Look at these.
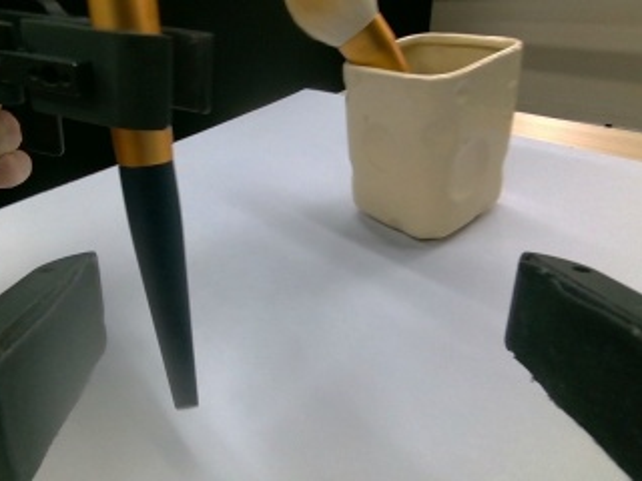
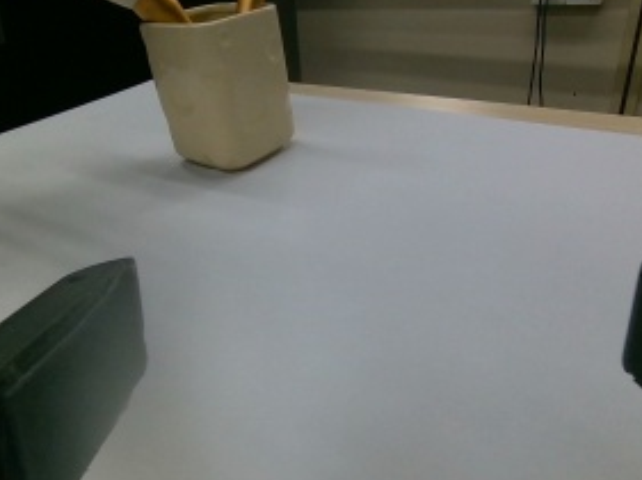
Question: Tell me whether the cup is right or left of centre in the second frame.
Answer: Left.

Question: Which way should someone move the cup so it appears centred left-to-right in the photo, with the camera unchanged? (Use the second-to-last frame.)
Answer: Left.

